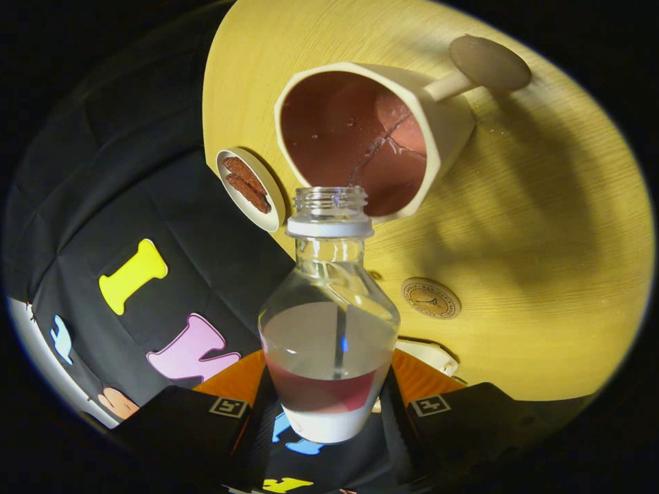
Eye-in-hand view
Q1. Do you see a flat round coaster anywhere? Return a boolean.
A1. True

Q2. Checking: how far is the spot at (474, 325) from my camera right now (millimetres)?
A2. About 278 mm from the camera.

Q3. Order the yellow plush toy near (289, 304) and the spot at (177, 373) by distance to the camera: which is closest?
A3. I can't spot any yellow plush toy.

Q4. Is it the case that the small round dish near (251, 189) is closer to the camera than the spot at (419, 370)? Return a boolean.
A4. False

Q5. Estimate how far from the lens the spot at (353, 354) is. I need it in millimetres.
A5. It's about 77 mm away.

Q6. how far away is the bottle near (329, 322) from the spot at (475, 164)
I need it in millimetres.
A6. 163 mm or so.

